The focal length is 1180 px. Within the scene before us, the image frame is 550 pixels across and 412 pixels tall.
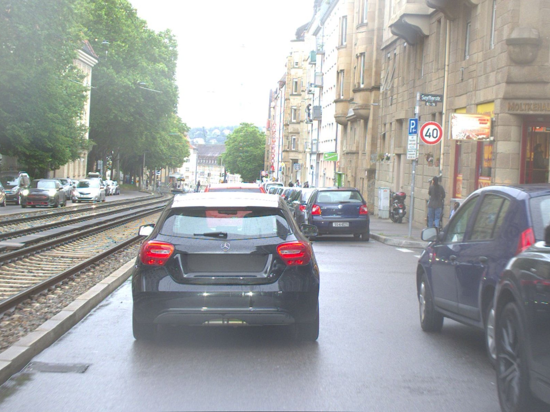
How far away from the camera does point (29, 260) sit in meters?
21.1

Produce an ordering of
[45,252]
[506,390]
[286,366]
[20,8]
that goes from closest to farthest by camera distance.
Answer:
[506,390], [286,366], [45,252], [20,8]

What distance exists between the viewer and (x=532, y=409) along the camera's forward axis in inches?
277

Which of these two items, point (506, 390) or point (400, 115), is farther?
point (400, 115)

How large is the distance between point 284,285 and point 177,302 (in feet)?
3.16

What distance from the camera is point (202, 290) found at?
10459 mm

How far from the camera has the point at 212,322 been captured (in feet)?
33.9

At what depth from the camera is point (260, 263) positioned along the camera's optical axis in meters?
10.4

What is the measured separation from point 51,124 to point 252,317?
2496 inches

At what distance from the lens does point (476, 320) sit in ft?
34.2

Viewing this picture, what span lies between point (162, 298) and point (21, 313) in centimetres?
323

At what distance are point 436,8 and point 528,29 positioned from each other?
43.5 feet

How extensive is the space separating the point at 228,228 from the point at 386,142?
163 feet

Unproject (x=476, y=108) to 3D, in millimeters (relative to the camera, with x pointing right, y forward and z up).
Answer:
(5969, 34946, 2865)

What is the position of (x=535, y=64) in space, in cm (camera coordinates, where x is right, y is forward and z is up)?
(640, 2905, 347)

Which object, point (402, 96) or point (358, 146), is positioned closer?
point (402, 96)

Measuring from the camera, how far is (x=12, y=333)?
11441 millimetres

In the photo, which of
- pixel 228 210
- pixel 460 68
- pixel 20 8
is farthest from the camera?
pixel 20 8

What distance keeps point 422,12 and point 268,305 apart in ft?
108

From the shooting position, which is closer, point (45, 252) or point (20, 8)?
point (45, 252)

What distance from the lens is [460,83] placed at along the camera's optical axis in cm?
3768

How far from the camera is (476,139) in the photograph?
34361mm

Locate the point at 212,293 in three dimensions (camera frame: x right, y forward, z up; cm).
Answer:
(-55, 1037, -77)
